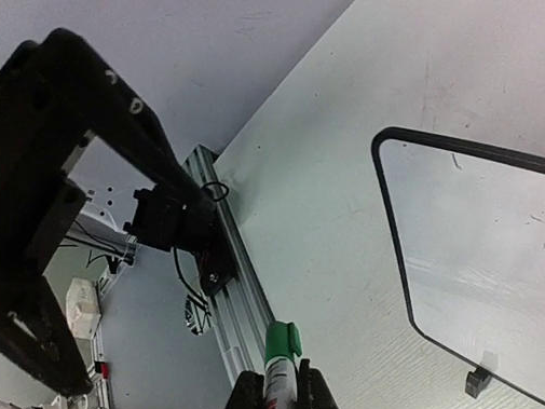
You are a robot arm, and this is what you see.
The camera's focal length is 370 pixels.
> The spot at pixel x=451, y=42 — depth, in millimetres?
The depth is 405 mm.
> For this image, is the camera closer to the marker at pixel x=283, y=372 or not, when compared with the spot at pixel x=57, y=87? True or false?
true
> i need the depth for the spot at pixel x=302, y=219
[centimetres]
Maybe 49.2 cm.
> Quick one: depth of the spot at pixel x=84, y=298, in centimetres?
Around 85.6 cm.
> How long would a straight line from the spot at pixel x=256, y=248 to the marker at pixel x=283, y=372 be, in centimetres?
Straight line: 44.5 cm.
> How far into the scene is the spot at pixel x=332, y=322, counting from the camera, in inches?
15.9 in or so.
